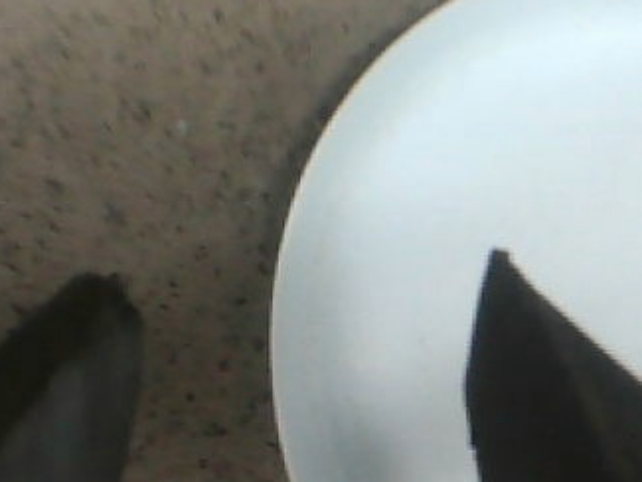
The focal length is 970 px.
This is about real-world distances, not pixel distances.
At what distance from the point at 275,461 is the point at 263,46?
9.6 cm

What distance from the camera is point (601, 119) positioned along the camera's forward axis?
240 millimetres

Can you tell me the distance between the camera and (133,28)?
0.228 m

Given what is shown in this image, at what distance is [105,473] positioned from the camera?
0.116 meters

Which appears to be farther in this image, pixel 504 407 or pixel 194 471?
pixel 194 471

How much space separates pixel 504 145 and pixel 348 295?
2.14 inches

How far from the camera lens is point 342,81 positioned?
0.771ft

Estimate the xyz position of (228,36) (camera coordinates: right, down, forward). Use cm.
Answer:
(-2.3, -5.0, 23.2)

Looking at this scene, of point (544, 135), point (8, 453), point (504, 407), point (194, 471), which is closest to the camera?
point (8, 453)

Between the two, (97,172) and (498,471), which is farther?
(97,172)

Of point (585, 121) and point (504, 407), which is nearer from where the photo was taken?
point (504, 407)

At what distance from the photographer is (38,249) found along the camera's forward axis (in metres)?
0.216

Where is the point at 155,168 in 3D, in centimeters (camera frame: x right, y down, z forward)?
(-3.8, -1.7, 22.4)

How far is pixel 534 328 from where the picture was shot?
0.109 m

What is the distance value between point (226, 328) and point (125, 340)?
9.8 centimetres

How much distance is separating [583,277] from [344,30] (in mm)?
83

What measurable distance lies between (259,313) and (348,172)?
0.039 meters

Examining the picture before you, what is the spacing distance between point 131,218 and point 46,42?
4.7cm

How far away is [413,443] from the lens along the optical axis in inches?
8.64

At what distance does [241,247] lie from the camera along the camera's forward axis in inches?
8.83

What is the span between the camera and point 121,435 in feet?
0.406

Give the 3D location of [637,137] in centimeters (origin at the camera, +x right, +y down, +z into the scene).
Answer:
(7.9, -2.6, 24.1)

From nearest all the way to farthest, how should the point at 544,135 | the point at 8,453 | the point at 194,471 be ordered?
the point at 8,453, the point at 194,471, the point at 544,135
